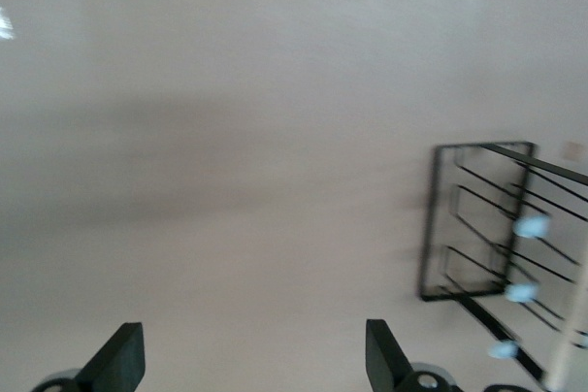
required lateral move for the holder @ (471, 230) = right
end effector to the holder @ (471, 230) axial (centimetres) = 35
